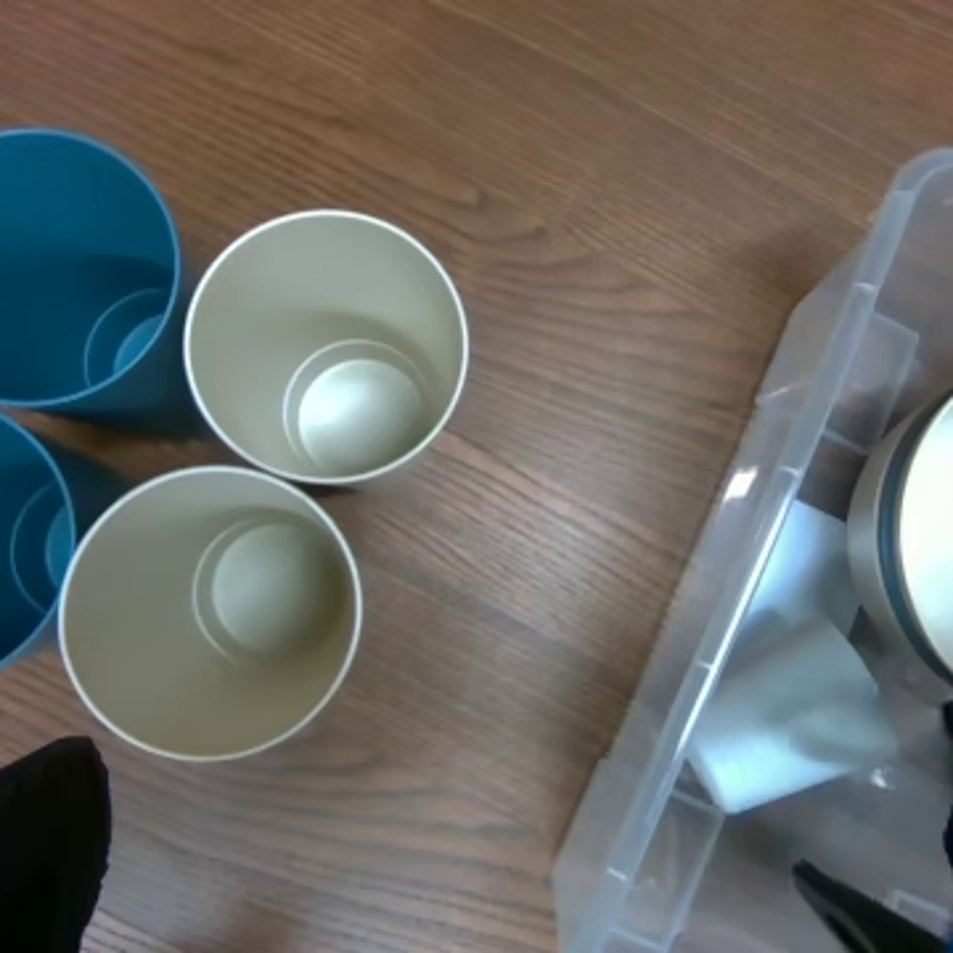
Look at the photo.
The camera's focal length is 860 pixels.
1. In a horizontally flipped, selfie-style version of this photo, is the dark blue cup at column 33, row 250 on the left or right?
Right
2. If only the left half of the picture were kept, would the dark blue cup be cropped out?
No
